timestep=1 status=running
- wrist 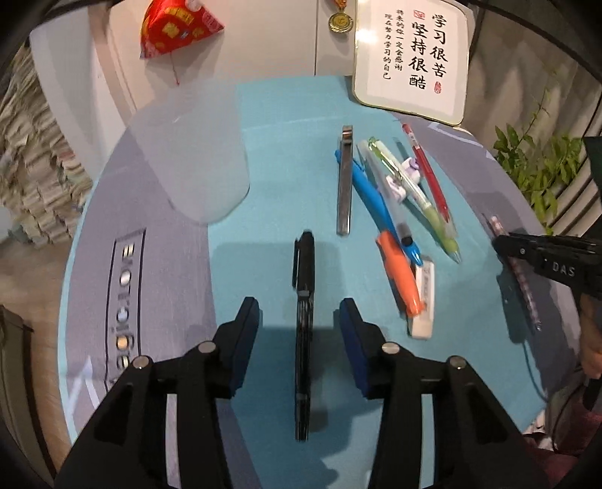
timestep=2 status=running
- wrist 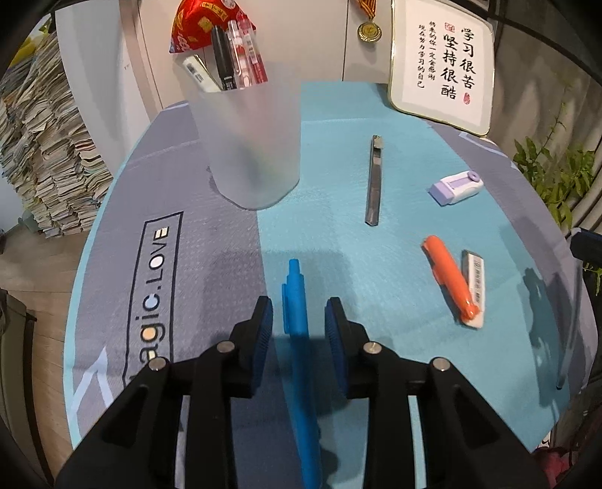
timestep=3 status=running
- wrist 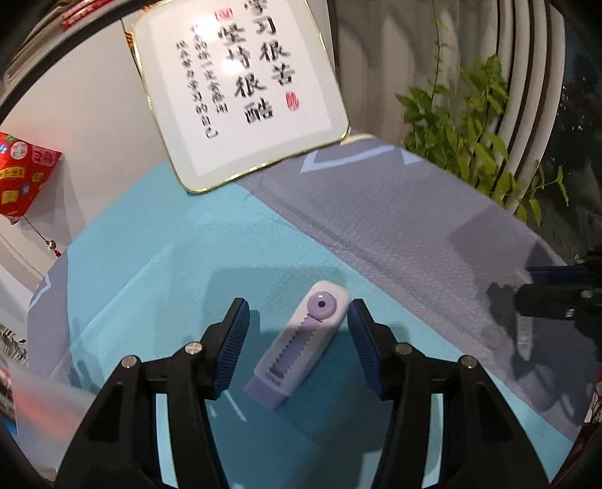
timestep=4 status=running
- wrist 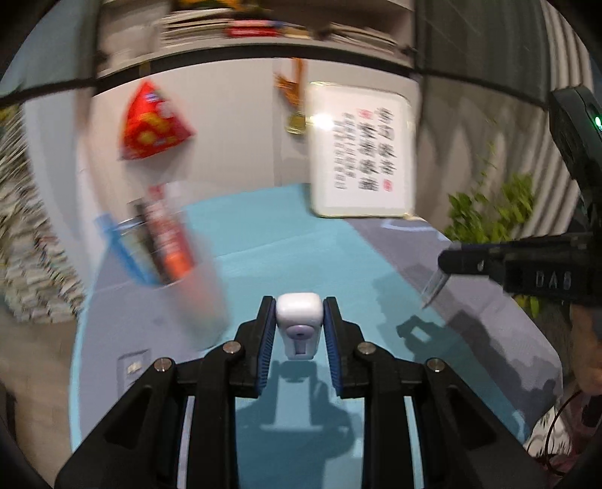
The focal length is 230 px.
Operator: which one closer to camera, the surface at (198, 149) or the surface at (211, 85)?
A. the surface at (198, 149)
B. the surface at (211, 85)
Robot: B
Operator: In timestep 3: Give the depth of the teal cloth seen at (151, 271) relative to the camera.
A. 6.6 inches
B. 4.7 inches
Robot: A
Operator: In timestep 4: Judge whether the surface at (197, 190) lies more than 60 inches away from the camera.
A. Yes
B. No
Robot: B
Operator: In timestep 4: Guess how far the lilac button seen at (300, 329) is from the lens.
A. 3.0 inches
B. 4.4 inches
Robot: B
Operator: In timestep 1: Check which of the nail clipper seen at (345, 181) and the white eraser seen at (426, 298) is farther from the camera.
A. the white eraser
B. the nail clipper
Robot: B
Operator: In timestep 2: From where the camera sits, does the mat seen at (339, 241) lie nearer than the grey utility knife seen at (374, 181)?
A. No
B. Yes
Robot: B
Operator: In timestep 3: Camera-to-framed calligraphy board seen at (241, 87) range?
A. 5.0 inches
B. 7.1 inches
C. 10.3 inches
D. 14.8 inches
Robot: B
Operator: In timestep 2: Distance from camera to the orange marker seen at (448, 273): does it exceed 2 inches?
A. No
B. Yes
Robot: B
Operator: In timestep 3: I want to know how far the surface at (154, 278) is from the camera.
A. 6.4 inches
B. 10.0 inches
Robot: A
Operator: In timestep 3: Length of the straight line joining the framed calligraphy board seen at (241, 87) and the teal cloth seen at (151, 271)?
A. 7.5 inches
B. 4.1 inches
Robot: A
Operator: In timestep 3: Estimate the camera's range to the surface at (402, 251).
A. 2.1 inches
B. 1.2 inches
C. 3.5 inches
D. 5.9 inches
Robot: D
